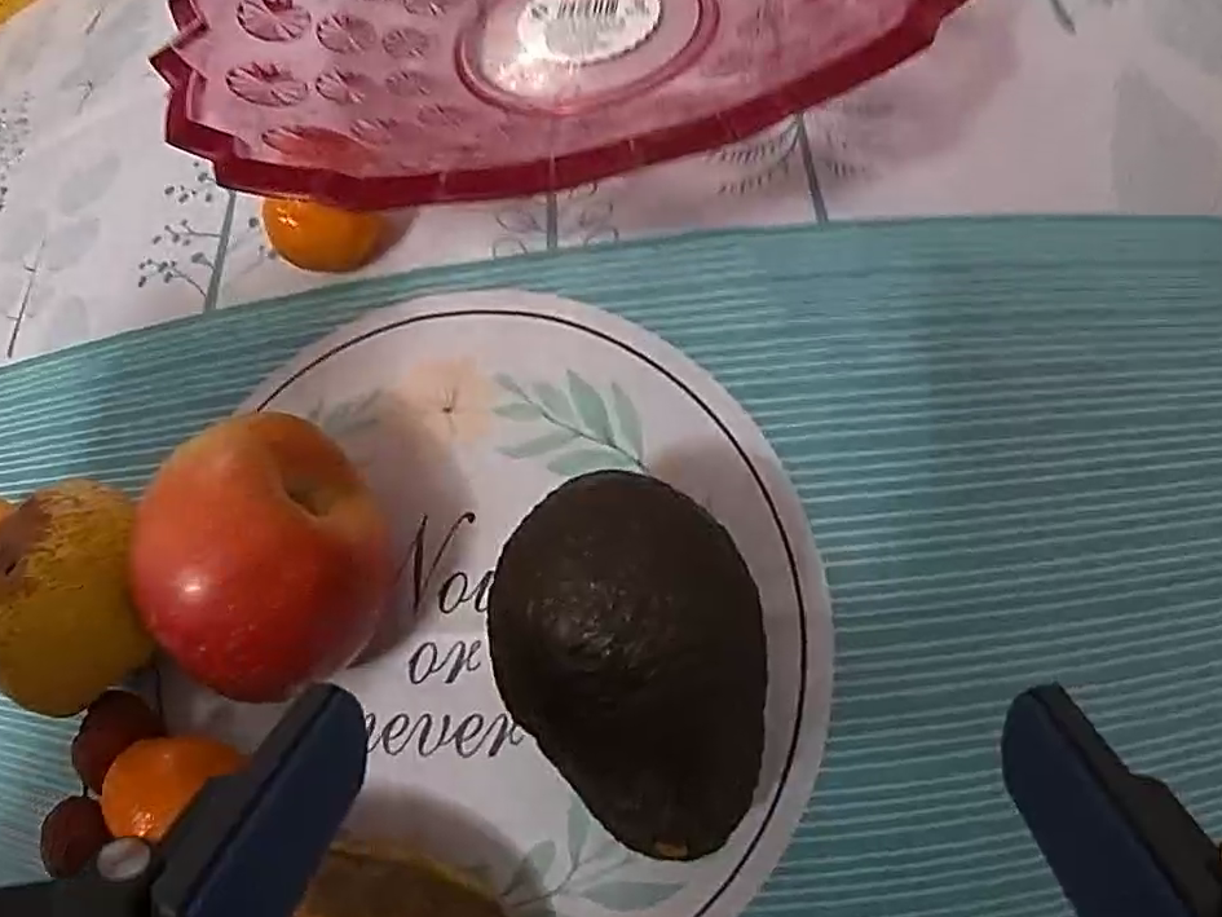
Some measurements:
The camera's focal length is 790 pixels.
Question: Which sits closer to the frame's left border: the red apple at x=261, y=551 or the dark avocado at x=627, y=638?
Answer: the red apple

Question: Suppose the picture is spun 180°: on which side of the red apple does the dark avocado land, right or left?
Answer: left

